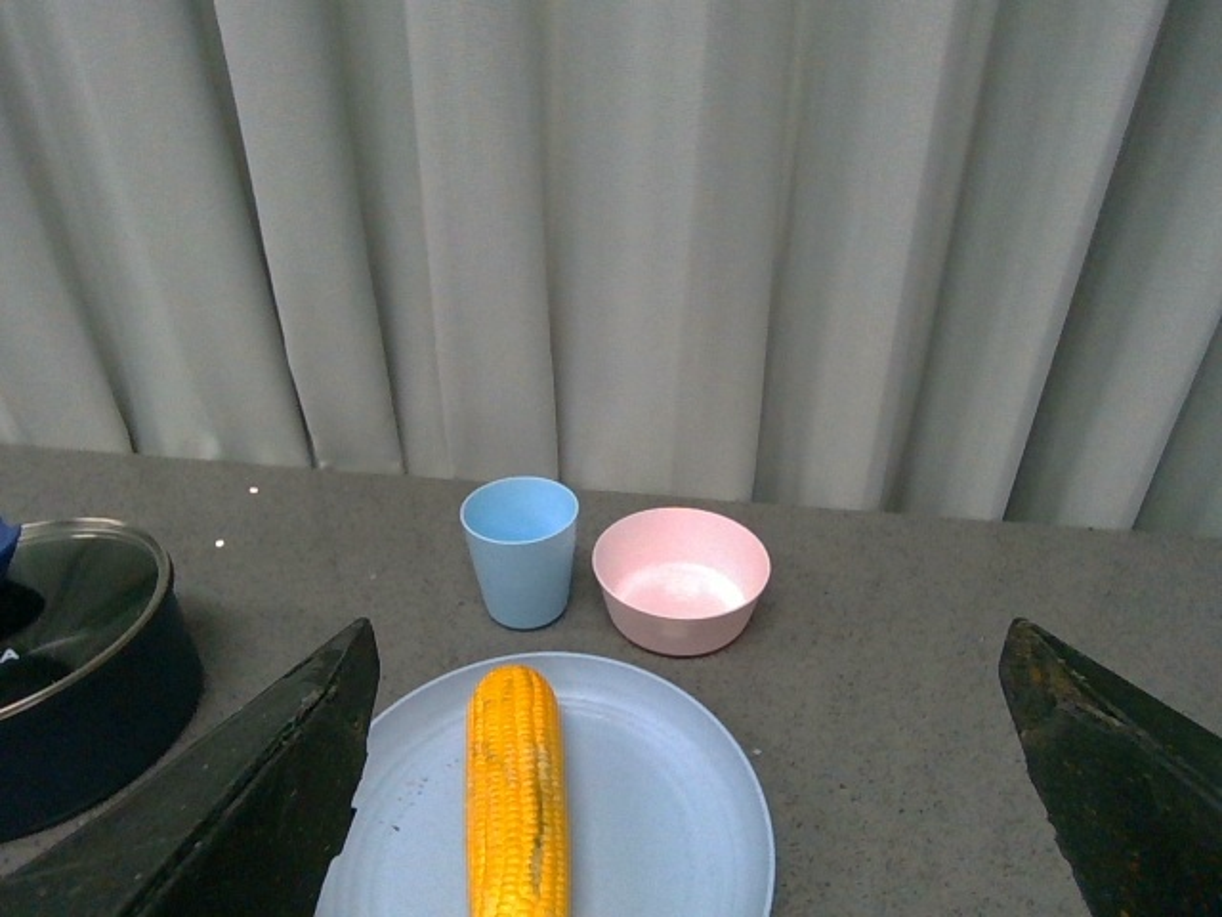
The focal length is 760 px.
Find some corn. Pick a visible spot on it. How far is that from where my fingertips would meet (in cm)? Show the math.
Where the fingertips would meet: pixel (671, 638), depth ~ 10.0 cm
Corn: pixel (516, 749), depth ~ 36.9 cm
Forward = object depth - fingertip depth = 36.9 - 10.0 = 26.9 cm
Right of the fingertips ~ -5.4 cm
Down from the fingertips ~ 11.5 cm
Total distance = sqrt(forward**2 + right**2 + down**2) = sqrt(26.9**2 + (-5.4)**2 + 11.5**2) = 29.7 cm
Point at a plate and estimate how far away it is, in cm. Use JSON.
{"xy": [669, 807], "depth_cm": 39.4}
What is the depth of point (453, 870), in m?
0.363
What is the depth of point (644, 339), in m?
0.598
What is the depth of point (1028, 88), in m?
0.503
